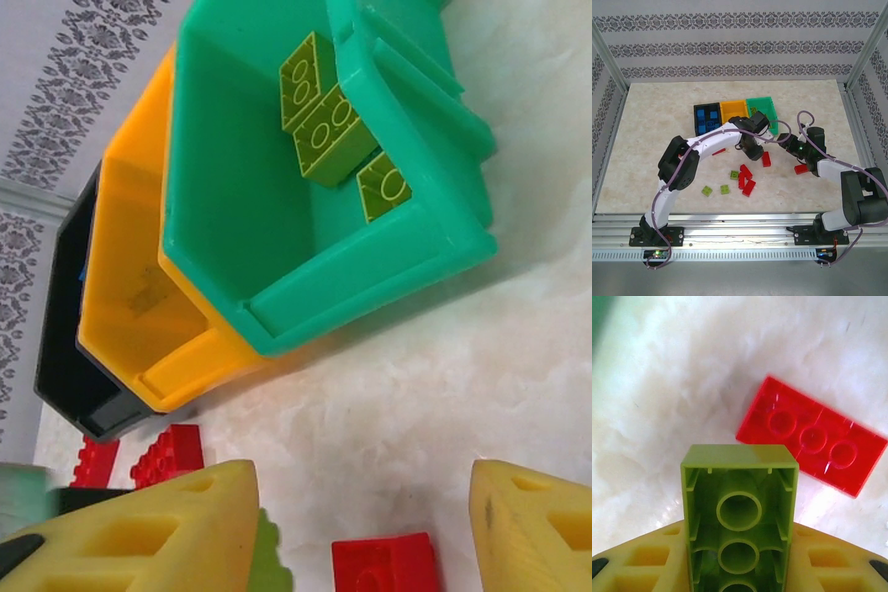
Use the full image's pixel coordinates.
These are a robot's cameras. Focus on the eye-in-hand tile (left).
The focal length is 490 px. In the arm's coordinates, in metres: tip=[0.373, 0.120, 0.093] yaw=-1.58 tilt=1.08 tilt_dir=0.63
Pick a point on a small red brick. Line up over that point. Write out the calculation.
Small red brick: at (384, 566)
Where the gripper would land: (565, 477)
Error right in the image ≈ -0.056 m
Error up in the image ≈ -0.029 m
Image right, in the arm's axes = (cos(yaw), sin(yaw)) = (cos(-1.58), sin(-1.58)) = (-0.009, -1.000)
Image up, in the arm's axes = (-sin(yaw), cos(yaw)) = (1.000, -0.009)
Move = error right × image right + error up × image up = -0.056 × (-0.009, -1.000) + (-0.029) × (1.000, -0.009) = (-0.028, 0.056) m
Target = tip + move = (0.373, 0.120) + (-0.028, 0.056) = (0.345, 0.176) m
Distance to move = √((-0.028)² + 0.056²) = 0.063 m
Lined up already (within 0.02 m)? 0.063 ≥ 0.02, so no
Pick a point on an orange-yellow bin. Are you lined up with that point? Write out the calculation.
Orange-yellow bin: at (127, 248)
Where the gripper would land: (565, 477)
Error right in the image ≈ -0.240 m
Error up in the image ≈ 0.140 m
Image right, in the arm's axes = (cos(yaw), sin(yaw)) = (cos(-1.58), sin(-1.58)) = (-0.009, -1.000)
Image up, in the arm's axes = (-sin(yaw), cos(yaw)) = (1.000, -0.009)
Move = error right × image right + error up × image up = -0.240 × (-0.009, -1.000) + 0.140 × (1.000, -0.009) = (0.142, 0.239) m
Target = tip + move = (0.373, 0.120) + (0.142, 0.239) = (0.515, 0.359) m
Distance to move = √(0.142² + 0.239²) = 0.278 m
Lined up (within 0.02 m)? 0.278 ≥ 0.02, so no
